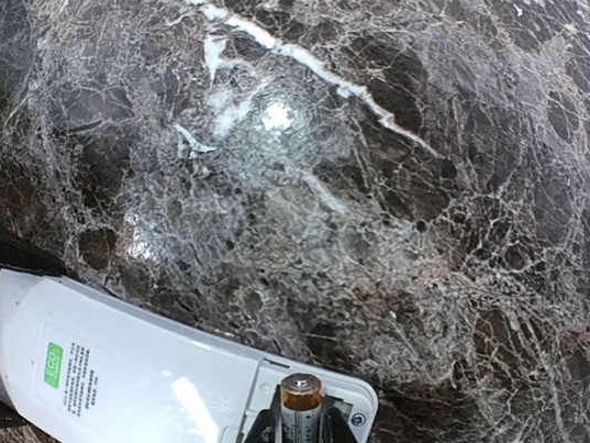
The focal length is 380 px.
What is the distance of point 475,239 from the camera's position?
10.8 cm

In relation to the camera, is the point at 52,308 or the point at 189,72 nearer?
the point at 52,308

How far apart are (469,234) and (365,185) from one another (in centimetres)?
3.6

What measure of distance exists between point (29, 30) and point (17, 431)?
0.20 metres

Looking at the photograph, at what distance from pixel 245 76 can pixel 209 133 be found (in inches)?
0.95

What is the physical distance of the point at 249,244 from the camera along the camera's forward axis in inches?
4.57

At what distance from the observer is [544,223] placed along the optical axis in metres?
0.11

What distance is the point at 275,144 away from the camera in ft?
0.39

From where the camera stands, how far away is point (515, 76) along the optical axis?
114 mm

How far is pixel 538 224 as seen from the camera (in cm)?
10.6

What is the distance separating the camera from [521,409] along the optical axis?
0.10 m

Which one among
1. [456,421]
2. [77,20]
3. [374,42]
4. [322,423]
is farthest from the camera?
[77,20]

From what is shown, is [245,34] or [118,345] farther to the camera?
[245,34]

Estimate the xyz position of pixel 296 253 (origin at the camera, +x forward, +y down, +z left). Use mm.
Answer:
(114, 10, 0)

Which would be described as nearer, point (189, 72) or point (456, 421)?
point (456, 421)

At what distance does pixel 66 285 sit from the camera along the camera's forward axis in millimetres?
106

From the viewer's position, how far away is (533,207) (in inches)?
4.21

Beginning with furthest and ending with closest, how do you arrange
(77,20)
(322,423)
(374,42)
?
(77,20)
(374,42)
(322,423)

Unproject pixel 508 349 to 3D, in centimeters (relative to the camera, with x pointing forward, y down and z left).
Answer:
(10.1, 4.0, -6.7)

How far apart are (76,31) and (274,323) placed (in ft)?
0.52

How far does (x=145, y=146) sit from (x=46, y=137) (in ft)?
0.17

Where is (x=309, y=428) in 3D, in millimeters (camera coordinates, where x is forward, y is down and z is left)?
(79, 48, -3)

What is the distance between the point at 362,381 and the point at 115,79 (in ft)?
0.46
